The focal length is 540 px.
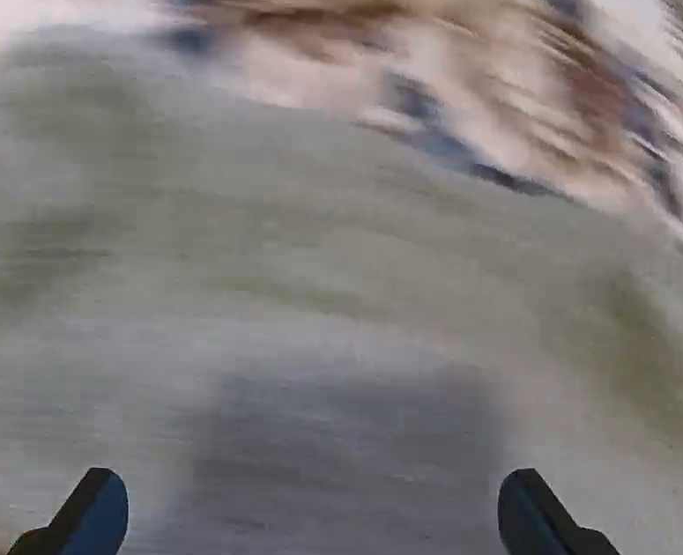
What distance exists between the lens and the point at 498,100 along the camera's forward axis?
1.009ft

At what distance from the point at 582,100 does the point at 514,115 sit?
68 mm

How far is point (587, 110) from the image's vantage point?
325mm

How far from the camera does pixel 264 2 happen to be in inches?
11.74

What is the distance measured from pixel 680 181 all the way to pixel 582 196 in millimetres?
104

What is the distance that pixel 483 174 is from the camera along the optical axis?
0.927 ft

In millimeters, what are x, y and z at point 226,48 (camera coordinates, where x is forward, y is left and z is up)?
(279, 63, 130)

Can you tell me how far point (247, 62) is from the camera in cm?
27.7

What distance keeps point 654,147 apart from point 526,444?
247 mm

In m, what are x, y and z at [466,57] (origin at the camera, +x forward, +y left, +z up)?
(0.316, -0.080, 0.140)

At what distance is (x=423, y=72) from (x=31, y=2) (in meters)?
0.251

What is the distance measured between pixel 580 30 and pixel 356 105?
22.3 centimetres

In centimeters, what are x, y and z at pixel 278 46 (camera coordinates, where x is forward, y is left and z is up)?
(28.5, 3.4, 13.2)

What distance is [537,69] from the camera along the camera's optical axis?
0.329m

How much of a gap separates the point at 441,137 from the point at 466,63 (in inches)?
2.73

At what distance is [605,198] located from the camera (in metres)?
0.300

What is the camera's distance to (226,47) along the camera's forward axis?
0.916ft

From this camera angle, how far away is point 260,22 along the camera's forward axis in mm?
291
